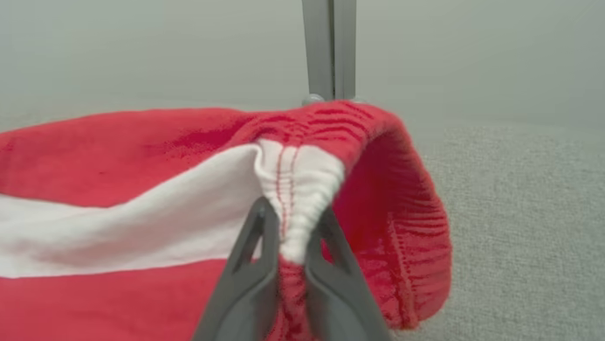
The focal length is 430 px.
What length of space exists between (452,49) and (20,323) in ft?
1.918

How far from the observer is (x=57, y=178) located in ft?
0.497

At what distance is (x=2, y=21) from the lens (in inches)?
30.31

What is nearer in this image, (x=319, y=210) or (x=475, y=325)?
(x=319, y=210)

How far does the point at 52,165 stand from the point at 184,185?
7.2 centimetres

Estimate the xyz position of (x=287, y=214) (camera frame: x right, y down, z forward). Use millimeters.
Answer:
(-3, 9, 92)

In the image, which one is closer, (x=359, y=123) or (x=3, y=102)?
(x=359, y=123)

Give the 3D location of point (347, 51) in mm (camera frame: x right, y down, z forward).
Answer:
(64, -174, 635)

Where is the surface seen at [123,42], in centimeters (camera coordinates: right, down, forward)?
(-30.9, -22.1, 72.5)

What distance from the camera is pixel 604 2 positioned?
0.513 metres

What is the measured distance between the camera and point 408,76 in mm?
630

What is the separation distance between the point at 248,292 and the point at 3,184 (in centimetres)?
13.6

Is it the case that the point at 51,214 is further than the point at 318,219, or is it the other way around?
the point at 51,214

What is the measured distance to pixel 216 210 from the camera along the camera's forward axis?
11.8 cm

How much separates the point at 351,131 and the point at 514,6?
0.542 m

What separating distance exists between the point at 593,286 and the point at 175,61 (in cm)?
66.4

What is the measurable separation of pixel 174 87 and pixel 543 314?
26.60 inches

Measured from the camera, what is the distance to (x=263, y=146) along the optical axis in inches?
4.01

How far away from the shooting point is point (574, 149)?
1.008 feet

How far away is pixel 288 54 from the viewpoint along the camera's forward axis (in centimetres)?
66.1

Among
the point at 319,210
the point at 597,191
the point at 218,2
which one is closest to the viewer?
the point at 319,210

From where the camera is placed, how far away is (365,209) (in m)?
0.128

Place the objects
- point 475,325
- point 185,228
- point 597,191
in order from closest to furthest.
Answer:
point 185,228 → point 475,325 → point 597,191
